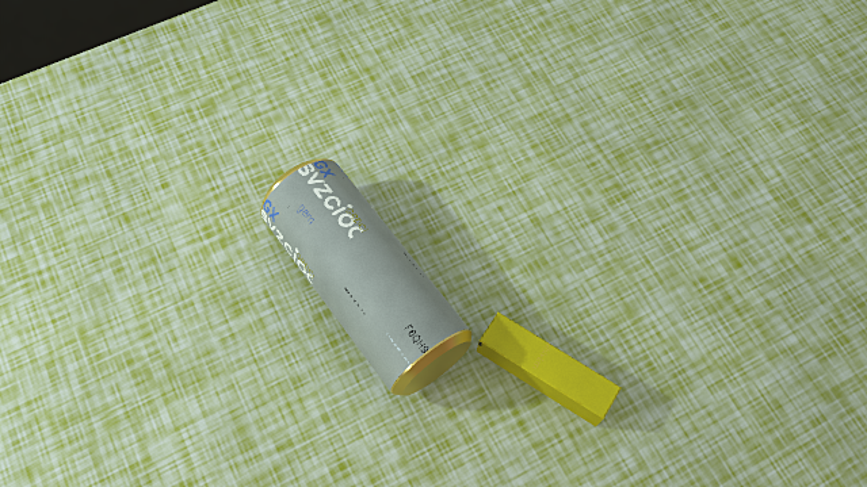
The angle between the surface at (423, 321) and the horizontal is 11 degrees.
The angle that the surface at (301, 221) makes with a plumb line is 59 degrees.
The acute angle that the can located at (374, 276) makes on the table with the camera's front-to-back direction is 39 degrees.
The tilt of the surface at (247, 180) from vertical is 90 degrees.
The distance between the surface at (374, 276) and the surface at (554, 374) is 10.9 cm.
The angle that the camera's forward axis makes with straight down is 23 degrees.
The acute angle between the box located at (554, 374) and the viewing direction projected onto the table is 59 degrees.
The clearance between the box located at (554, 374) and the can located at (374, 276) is 0.5 cm.
